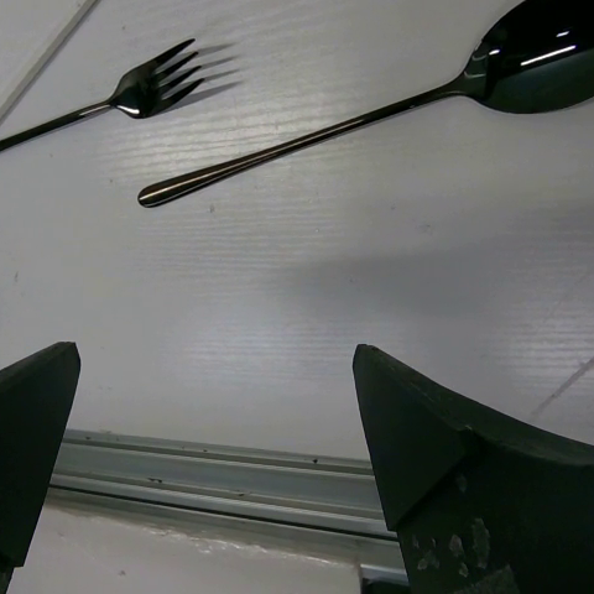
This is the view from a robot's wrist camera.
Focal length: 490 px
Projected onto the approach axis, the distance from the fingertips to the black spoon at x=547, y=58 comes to 8 centimetres.
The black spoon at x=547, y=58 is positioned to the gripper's right.
